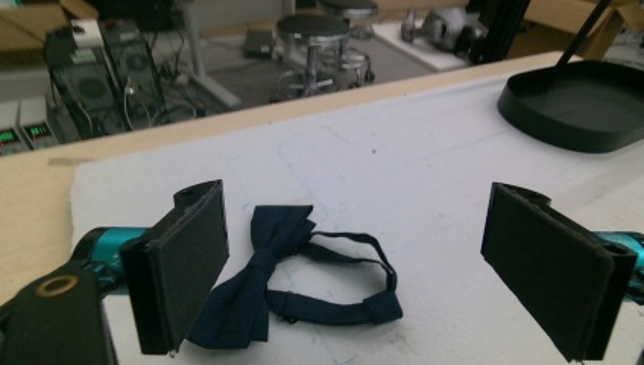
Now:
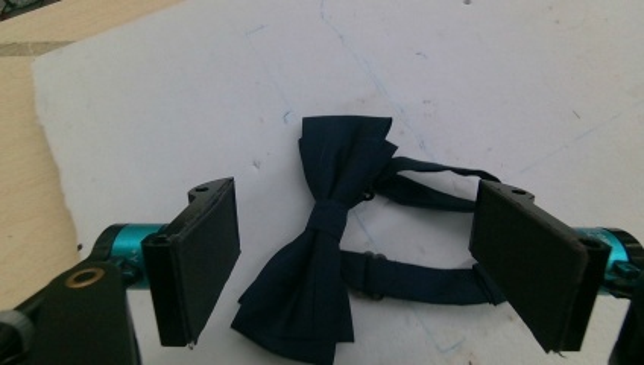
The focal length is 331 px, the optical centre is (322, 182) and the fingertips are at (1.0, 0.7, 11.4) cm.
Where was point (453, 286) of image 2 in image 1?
[348, 314]
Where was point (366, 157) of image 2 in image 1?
[293, 226]
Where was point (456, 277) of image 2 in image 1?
[350, 308]
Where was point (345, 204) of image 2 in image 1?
[275, 254]
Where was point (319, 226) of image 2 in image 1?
[254, 263]
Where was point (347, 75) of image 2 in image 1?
[290, 185]
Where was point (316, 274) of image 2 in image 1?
[246, 291]
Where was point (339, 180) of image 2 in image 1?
[273, 238]
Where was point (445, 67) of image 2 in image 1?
[356, 185]
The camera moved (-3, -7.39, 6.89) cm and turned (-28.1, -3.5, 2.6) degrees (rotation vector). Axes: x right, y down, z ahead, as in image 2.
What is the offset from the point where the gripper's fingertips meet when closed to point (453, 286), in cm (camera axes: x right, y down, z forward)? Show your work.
Same point in image 1: (348, 314)
Lens distortion: small
Corrected for the turn = (348, 314) rotated by (28.1, 3.5, -2.6) degrees = (369, 144)
Shift in y = 144 - 286 = -142 px
Pixels from centre = 144 - 182 = -38 px
Depth = (focal length × move down - pixels from centre × move ahead) / shift = (331 × (-7.39) - (-38) × 6.89) / (-142) = (-2446.09 - (-261.82)) / (-142) = -2184.27 / (-142) = 15.4 cm
Right of the camera = (x - centre x) × depth / focal length = (453 - 322) × 15.4 / 331 = 6.1 cm
Down from the camera = (y - centre y) × depth / focal length = (286 - 182) × 15.4 / 331 = 4.8 cm
From the fingertips = (right, down, depth) - fingertips = (6.1, 4.8, 15.4) - (1.0, 0.7, 11.4) = (5.1, 4.1, 4.0) cm
Would the fingertips close on that exact spot? no
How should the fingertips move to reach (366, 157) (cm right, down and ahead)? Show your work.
Same point in image 1: (293, 226)
Lens distortion: small
Corrected for the turn = (293, 226) rotated by (28.1, 3.5, -2.6) degrees = (311, 59)
Shift in y = 59 - 157 = -98 px
Pixels from centre = 59 - 182 = -123 px
Depth = (focal length × move down - pixels from centre × move ahead) / shift = (331 × (-7.39) - (-123) × 6.89) / (-98) = (-2446.09 - (-847.47)) / (-98) = -1598.62 / (-98) = 16.3 cm
Right of the camera = (x - centre x) × depth / focal length = (366 - 322) × 16.3 / 331 = 2.2 cm
Down from the camera = (y - centre y) × depth / focal length = (157 - 182) × 16.3 / 331 = -1.2 cm
From the fingertips = (right, down, depth) - fingertips = (2.2, -1.2, 16.3) - (1.0, 0.7, 11.4) = (1.2, -1.9, 4.9) cm
Would the fingertips close on that exact spot? no
